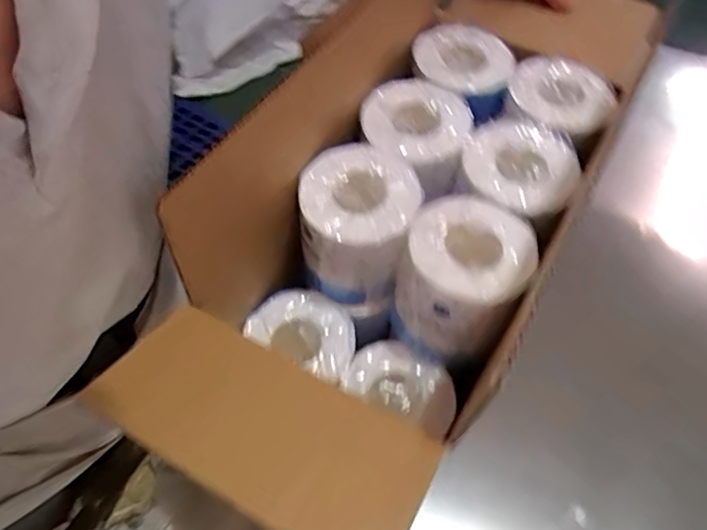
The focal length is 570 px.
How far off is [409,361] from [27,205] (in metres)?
0.319

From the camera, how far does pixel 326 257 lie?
45.4 cm

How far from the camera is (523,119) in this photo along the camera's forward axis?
0.502 meters

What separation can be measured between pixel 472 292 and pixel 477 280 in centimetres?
1.1

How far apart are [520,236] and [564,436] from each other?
19.24 inches

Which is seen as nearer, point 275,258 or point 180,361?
point 180,361

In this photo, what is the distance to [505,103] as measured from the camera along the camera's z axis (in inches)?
20.32

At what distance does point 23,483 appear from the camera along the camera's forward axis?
17.10 inches

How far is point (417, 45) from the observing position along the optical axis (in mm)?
547

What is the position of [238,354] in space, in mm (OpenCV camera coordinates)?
(-74, 58, 368)

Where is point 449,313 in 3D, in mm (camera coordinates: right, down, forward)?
(70, 35, 412)

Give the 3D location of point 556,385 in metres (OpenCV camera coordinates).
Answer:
(0.299, 0.178, 0.839)

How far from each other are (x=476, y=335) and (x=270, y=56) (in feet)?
5.794

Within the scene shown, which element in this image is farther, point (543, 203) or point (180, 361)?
point (543, 203)

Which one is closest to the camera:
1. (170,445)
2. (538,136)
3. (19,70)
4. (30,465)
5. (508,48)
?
(19,70)

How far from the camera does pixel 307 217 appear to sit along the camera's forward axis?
0.437 meters

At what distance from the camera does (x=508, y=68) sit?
53.5cm

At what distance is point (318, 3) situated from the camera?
6.398 ft

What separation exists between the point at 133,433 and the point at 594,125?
1.444 ft

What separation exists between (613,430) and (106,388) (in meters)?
0.720

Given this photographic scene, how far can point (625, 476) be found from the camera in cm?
76.1

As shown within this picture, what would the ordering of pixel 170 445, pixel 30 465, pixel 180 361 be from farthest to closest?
1. pixel 30 465
2. pixel 180 361
3. pixel 170 445

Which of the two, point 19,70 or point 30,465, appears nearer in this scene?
point 19,70
